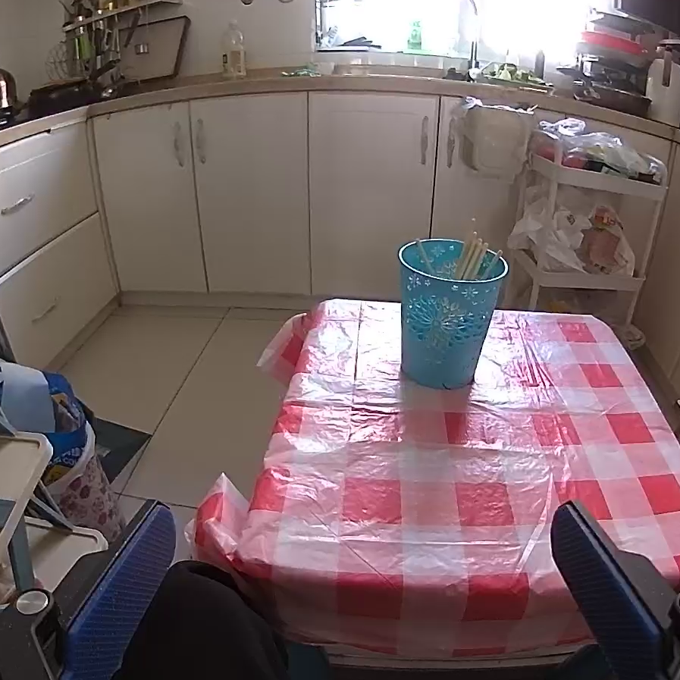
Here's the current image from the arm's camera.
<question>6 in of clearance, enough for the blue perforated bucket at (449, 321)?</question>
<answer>yes</answer>
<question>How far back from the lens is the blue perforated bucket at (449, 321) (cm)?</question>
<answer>It's about 52.7 cm away.</answer>
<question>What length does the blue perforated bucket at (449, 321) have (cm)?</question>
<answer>It's 19.8 cm long.</answer>
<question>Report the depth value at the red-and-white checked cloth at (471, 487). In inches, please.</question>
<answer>18.1 in or so.</answer>
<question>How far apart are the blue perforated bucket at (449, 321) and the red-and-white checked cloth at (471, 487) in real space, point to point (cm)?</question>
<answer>19.0 cm</answer>
